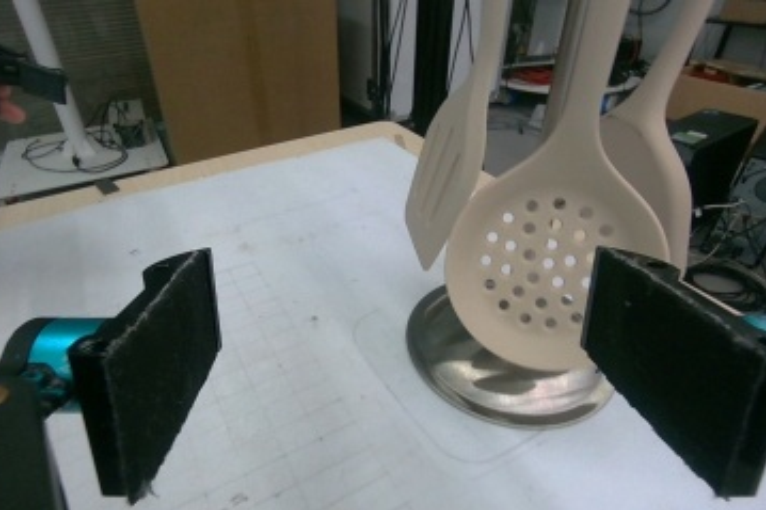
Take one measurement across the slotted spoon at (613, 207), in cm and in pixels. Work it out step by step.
Physical size: about 7.1 cm
Opposite edges: (528, 158), (664, 237)
Apparent size = sqrt((664 - 528)^2 + (237 - 158)^2) = 157 px
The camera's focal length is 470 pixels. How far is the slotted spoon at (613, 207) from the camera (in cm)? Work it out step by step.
Depth = focal length * physical size / apparent size = 470 * 7.1 / 157 = 21.3 cm
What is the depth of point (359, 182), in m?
0.559
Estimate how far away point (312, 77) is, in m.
1.904
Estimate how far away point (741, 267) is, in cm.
135.9
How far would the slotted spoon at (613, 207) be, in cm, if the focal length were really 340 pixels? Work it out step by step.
Depth = focal length * physical size / apparent size = 340 * 7.1 / 157 = 15.4 cm
